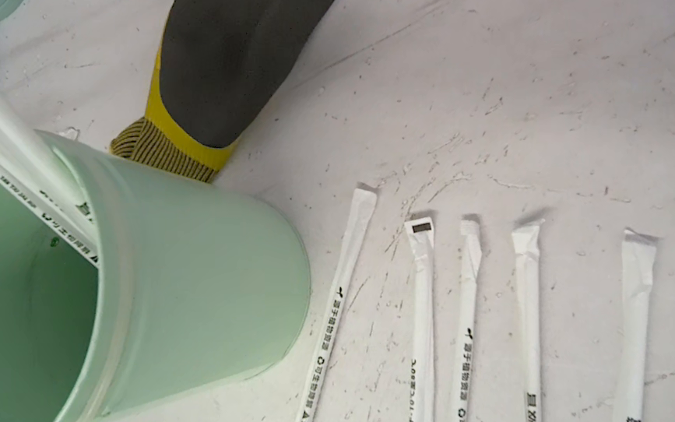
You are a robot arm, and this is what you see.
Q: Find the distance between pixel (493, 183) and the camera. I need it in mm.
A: Estimated at 277 mm.
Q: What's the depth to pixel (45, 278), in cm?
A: Maybe 25.9 cm.
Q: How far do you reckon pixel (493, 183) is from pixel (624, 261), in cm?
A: ~7.2 cm
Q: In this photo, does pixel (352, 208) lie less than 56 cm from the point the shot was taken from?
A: Yes
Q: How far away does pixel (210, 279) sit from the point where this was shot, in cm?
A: Estimated at 21.4 cm.
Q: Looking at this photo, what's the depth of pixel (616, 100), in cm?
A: About 26.0 cm from the camera.
